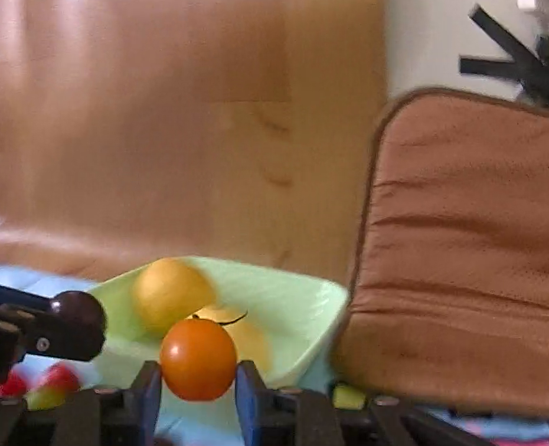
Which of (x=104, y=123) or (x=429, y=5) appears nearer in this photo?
(x=429, y=5)

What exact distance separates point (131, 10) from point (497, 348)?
47.2cm

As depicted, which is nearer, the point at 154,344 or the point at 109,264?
the point at 154,344

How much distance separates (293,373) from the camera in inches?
8.73

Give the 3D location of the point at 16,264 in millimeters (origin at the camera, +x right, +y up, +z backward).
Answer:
(-326, -47, -490)

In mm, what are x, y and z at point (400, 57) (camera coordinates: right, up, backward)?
(123, 156, -385)

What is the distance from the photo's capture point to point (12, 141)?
49.3cm

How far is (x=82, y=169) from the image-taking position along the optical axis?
18.87 inches

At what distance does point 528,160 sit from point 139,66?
1.289ft

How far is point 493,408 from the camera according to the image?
0.832 ft

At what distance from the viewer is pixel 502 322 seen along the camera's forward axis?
374 mm

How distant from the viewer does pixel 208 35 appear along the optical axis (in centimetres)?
39.5

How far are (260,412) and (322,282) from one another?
261 millimetres

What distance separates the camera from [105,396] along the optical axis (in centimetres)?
9.0

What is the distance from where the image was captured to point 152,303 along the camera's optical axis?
1.040ft

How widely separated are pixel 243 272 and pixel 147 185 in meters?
0.165

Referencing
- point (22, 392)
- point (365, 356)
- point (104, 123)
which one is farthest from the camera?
point (104, 123)

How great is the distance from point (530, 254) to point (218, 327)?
14.22 inches

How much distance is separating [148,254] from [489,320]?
1.226 ft

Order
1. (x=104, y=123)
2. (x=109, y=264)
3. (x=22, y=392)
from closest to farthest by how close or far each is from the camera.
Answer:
(x=22, y=392), (x=104, y=123), (x=109, y=264)

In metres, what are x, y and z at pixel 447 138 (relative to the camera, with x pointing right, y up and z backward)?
(0.161, 0.080, -0.380)

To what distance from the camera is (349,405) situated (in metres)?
0.274

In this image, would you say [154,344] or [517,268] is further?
[517,268]
